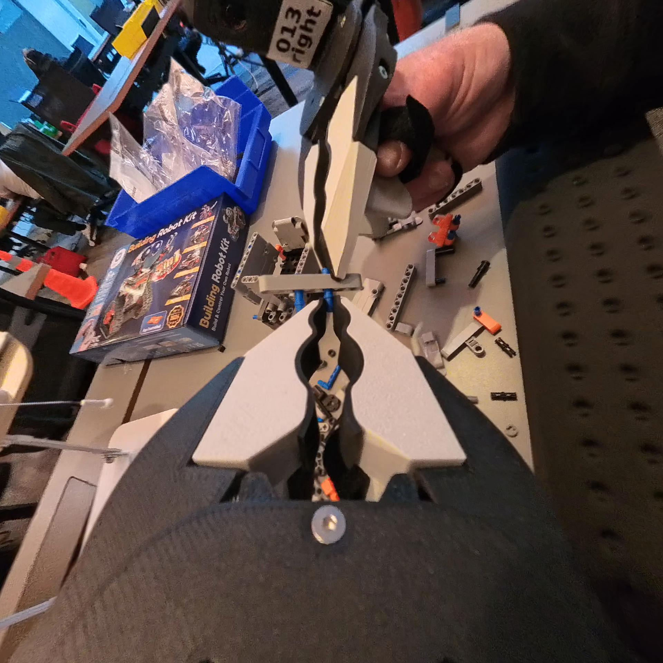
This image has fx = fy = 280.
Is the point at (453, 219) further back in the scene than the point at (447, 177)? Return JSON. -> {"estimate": true}
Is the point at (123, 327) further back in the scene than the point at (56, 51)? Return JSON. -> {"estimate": false}
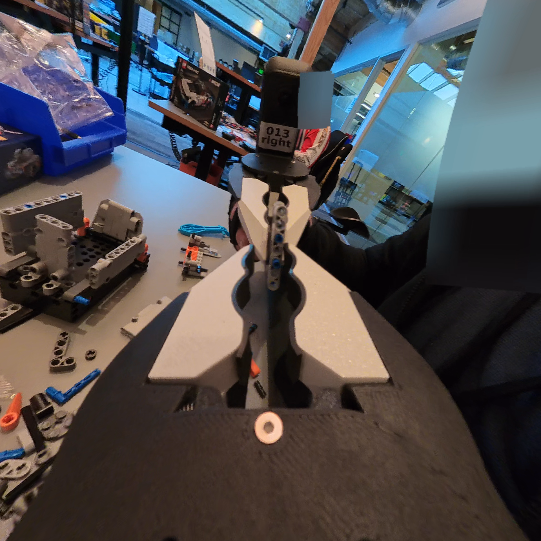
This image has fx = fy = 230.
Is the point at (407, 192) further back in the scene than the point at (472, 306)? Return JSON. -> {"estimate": true}
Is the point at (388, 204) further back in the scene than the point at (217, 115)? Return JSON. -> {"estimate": true}
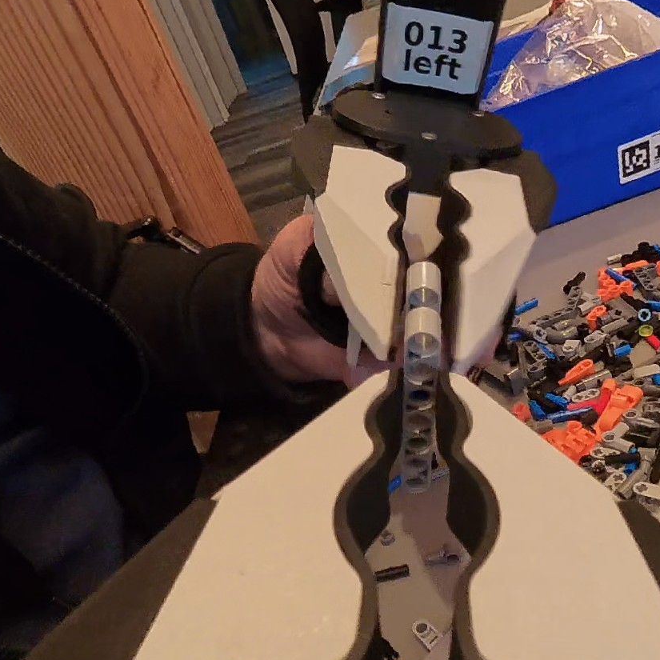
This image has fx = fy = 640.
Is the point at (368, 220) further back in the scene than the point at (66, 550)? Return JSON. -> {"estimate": false}
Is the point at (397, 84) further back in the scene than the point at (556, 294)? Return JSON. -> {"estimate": false}
